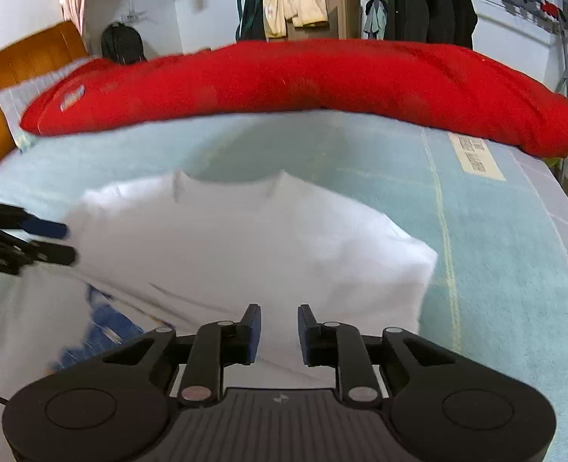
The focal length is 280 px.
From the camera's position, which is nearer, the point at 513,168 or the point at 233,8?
the point at 513,168

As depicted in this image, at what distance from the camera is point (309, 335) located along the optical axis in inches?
3.81

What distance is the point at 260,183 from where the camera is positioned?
12.08 inches

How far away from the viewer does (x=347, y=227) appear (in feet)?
0.790

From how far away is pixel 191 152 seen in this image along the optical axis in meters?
0.403

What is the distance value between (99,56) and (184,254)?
181.8 cm

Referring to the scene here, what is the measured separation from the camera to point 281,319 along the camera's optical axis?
0.606ft

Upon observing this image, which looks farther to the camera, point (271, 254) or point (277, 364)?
point (271, 254)

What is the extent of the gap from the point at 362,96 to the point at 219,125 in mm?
256

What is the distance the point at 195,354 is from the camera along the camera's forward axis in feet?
0.240

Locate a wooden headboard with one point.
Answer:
(28,69)

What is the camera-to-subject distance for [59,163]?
1.618ft

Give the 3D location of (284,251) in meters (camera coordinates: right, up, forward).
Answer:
(0.000, -0.017, 0.227)

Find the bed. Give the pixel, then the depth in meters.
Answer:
[498, 251], 0.218 meters

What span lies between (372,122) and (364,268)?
318 mm

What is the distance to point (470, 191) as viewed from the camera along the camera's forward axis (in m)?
0.287

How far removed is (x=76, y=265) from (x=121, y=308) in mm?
99

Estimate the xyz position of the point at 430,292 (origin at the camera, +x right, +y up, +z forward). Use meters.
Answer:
(0.115, -0.047, 0.196)

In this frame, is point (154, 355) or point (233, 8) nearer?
point (154, 355)
